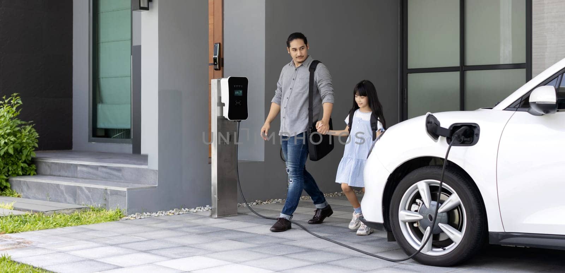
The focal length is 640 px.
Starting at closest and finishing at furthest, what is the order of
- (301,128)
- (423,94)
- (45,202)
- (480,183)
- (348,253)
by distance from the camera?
(480,183), (348,253), (301,128), (45,202), (423,94)

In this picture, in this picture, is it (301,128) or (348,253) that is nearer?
(348,253)

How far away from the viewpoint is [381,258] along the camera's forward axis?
15.3ft

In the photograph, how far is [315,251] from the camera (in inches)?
199

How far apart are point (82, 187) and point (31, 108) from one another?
397 cm

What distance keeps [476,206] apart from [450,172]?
28 cm

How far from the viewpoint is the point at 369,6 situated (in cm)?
960

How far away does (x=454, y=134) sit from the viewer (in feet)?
14.0

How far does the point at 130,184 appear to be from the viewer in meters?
7.32

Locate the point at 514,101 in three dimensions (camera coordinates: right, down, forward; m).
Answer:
(1.55, -0.23, 4.24)

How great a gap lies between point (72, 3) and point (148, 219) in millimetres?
6023

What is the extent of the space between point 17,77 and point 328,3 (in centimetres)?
537

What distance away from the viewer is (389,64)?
9.90m

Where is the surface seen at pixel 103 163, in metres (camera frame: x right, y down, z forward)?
(-2.29, 0.35, 8.16)

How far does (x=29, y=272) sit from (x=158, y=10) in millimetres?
3711

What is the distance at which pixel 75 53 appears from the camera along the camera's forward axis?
11.4 metres

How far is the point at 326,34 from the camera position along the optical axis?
896 centimetres

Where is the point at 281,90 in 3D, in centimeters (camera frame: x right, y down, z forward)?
(-1, -46, 636)

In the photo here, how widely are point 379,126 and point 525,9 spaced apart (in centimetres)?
408

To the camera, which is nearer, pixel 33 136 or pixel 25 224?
pixel 25 224

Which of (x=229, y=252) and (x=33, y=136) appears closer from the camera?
(x=229, y=252)

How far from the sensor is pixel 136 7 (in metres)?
7.48

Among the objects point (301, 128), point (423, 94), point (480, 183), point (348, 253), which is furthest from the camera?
point (423, 94)
